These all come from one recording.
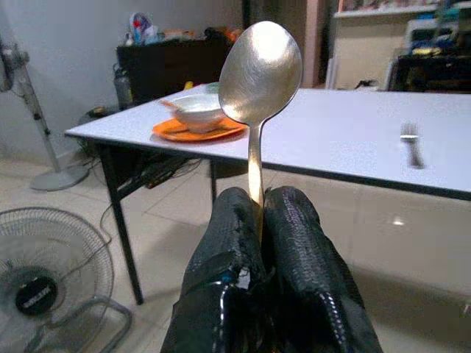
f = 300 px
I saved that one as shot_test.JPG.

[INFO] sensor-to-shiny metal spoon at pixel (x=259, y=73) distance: 12.5 cm
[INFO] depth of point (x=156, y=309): 97.3 cm
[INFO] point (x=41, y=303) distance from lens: 71.6 cm
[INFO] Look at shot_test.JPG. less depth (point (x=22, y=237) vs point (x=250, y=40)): point (x=250, y=40)
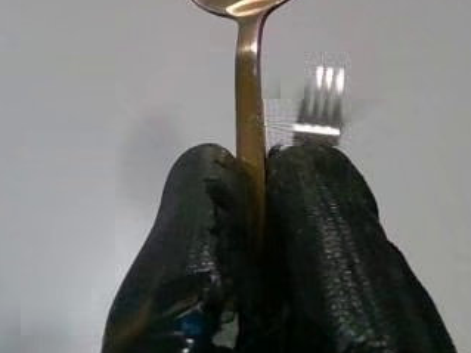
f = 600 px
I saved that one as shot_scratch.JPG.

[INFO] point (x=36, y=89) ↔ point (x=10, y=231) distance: 11.7 cm
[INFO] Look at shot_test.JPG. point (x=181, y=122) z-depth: 60.2 cm
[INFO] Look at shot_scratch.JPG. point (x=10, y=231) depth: 26.9 cm
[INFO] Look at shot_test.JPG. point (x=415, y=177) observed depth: 40.6 cm
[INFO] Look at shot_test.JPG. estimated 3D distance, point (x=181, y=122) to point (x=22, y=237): 53.3 cm
